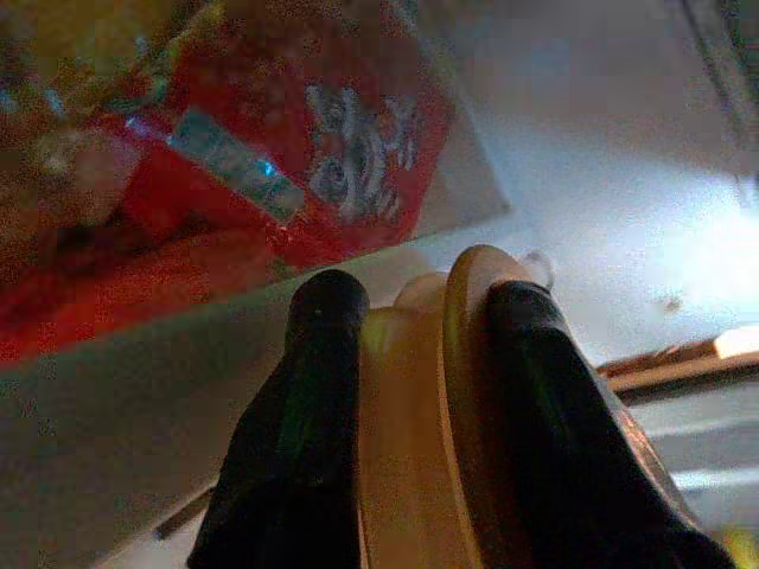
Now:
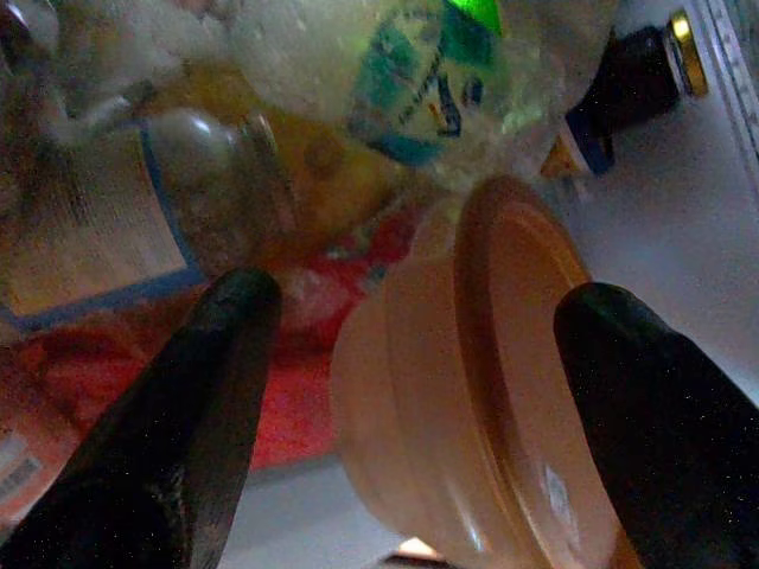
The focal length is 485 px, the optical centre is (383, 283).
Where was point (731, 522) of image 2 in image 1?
on the gripper
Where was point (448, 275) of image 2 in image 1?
moved
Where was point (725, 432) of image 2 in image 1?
on the gripper
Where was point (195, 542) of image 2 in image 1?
on the gripper
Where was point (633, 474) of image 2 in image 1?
on the gripper
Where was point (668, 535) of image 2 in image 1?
on the gripper
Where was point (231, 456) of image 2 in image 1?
on the gripper
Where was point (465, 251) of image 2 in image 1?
moved
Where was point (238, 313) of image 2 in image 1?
on the gripper
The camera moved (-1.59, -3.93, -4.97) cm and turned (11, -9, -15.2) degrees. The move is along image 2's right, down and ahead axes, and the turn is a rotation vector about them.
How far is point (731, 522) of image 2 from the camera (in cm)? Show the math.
Match in image 1: it moves with the camera, so can't triangulate
Depth by eye ≈ 5.5 cm
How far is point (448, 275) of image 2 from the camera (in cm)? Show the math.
Match in image 1: it moved, so can't triangulate
Depth by eye ≈ 11.4 cm
